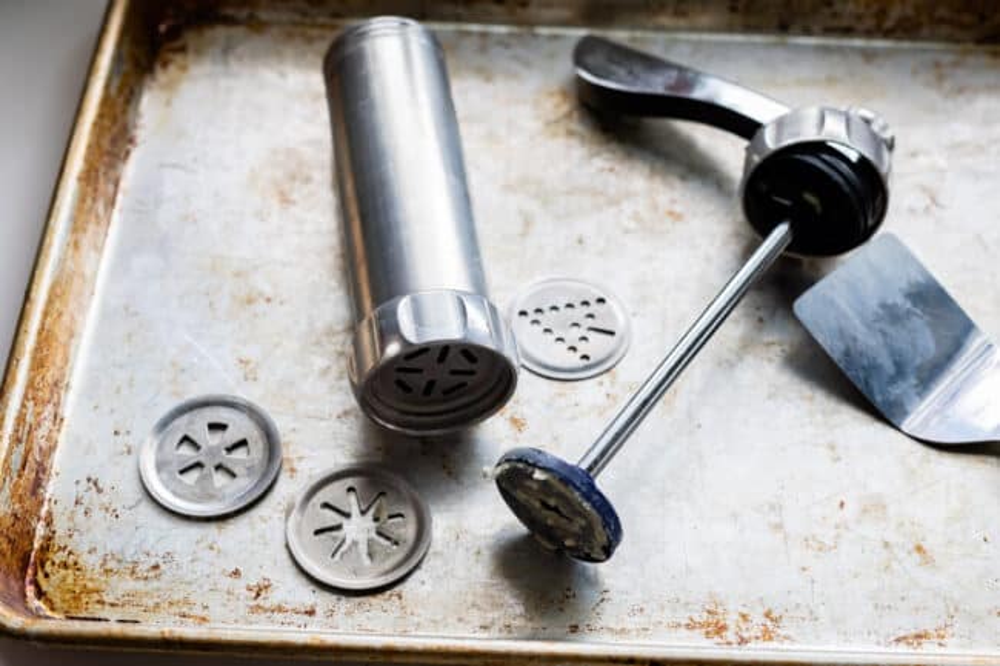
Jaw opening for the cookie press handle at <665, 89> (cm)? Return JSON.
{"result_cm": 2.2}

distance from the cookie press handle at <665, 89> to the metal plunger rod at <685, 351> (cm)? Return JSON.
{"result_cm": 13.5}

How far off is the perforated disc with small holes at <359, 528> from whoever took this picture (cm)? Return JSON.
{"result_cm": 66.1}

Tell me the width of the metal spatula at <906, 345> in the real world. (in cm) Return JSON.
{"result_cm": 4.8}

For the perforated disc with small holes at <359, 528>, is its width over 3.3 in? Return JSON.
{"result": false}

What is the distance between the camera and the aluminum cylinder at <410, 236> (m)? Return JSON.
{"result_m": 0.667}

